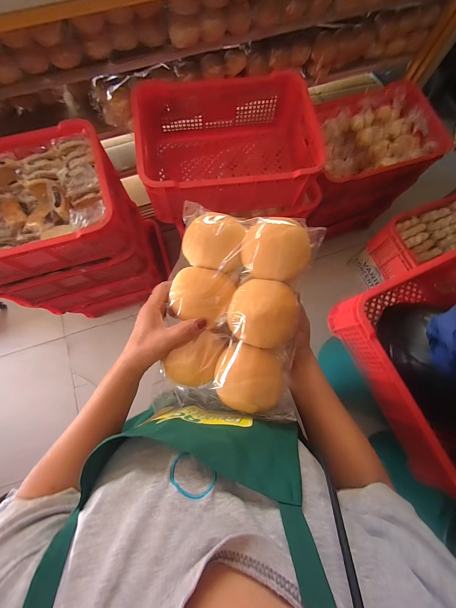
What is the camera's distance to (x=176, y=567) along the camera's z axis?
15.7 cm

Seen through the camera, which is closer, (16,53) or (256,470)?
(256,470)

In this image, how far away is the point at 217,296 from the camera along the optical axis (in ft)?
1.013

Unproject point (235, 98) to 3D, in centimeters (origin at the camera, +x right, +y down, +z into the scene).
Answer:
(2.5, -68.2, 79.7)

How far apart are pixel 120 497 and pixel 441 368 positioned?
0.602 meters

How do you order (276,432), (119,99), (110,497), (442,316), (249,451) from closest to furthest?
(110,497) < (249,451) < (276,432) < (442,316) < (119,99)

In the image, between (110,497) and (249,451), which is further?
(249,451)

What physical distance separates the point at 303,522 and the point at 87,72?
1.149m

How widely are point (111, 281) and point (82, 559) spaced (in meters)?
0.892

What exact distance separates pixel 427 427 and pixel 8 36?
54.49 inches

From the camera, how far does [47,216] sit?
0.677 metres

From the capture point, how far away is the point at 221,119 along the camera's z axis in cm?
84.5

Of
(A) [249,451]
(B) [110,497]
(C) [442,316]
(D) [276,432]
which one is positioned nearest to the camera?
(B) [110,497]

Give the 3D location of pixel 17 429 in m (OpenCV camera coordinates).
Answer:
(-1.061, 0.633, 1.223)

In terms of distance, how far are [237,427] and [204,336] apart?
4.41 inches

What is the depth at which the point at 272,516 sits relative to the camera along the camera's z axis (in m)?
0.196

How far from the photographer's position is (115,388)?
0.302 meters

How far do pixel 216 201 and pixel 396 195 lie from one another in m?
0.947

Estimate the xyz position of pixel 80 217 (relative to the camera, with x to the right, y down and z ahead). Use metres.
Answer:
(-0.379, -0.223, 0.619)

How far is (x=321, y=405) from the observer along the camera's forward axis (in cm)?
35.1

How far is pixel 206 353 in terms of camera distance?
0.312m

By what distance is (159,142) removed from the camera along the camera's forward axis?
34.68 inches

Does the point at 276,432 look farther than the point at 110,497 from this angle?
Yes
